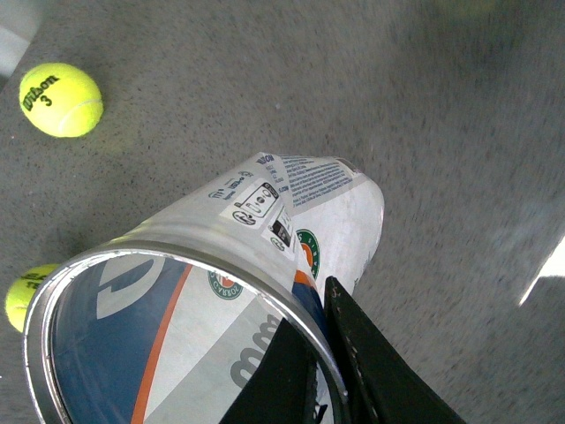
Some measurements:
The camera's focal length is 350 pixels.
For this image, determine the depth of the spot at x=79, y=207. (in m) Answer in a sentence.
In camera coordinates, the spot at x=79, y=207 has a depth of 0.372 m.
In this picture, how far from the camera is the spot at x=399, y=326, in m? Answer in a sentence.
The camera depth at the spot at x=399, y=326 is 0.314 m.
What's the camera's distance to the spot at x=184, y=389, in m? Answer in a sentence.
The camera sees the spot at x=184, y=389 at a depth of 0.111 m.
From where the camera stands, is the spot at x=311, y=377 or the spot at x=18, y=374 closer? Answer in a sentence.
The spot at x=311, y=377 and the spot at x=18, y=374 differ in depth, and the closer of them is the spot at x=311, y=377.
